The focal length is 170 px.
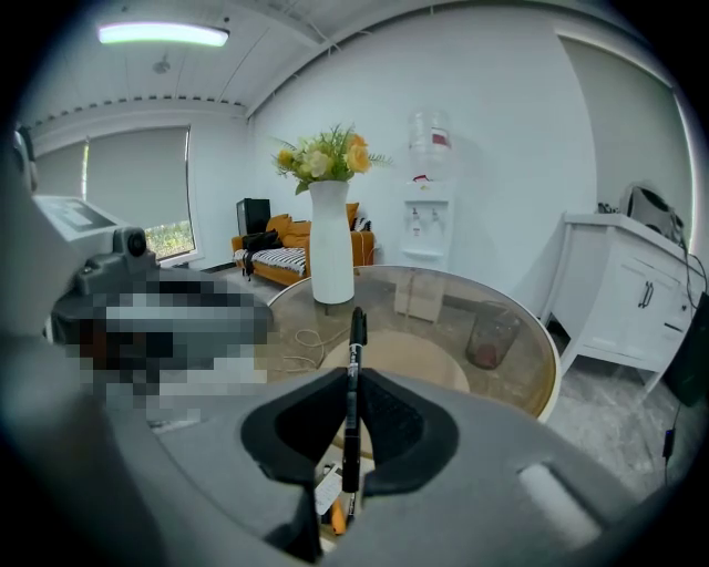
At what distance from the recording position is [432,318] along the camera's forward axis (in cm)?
30.4

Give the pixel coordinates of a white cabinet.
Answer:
(632, 289)

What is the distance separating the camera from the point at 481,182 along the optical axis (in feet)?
2.758

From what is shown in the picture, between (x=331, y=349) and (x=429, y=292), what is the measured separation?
11.56 inches

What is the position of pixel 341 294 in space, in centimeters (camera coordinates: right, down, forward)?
(-3.0, 2.1, 34.9)

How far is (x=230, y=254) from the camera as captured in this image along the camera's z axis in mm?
2476

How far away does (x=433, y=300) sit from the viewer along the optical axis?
37.2 centimetres

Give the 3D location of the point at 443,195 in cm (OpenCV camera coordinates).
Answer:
(47.2, -47.9, 77.7)

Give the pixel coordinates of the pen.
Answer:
(356,364)

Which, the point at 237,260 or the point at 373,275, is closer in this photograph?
the point at 373,275

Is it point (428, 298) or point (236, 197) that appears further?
point (236, 197)

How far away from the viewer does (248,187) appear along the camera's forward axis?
7.959 ft

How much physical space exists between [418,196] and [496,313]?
788mm

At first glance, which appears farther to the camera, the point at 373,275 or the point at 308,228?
the point at 308,228

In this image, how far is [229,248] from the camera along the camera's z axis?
2442 millimetres

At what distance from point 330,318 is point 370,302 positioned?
10.1 centimetres

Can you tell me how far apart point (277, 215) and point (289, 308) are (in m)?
2.396

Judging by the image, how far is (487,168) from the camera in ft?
2.572

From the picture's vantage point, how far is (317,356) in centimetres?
22.4
